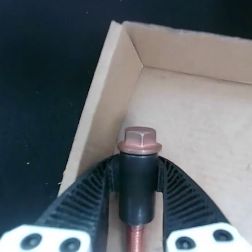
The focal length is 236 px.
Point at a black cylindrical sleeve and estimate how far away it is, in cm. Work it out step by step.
Pixel: (137, 196)
Opposite edges: (138, 155), (138, 224)
Span in pixels = 224 − 155 = 69 px
Physical span ≈ 3.4 cm
Distance = focal length × physical span ÷ span in pixels = 236 × 3.4 ÷ 69 = 11.6 cm
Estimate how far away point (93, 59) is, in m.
0.16
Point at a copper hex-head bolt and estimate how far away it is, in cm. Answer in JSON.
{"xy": [139, 140], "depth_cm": 11.4}
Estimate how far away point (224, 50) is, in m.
0.12
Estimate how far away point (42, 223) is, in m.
0.08
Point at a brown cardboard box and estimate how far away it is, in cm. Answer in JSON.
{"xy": [213, 52], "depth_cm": 12.2}
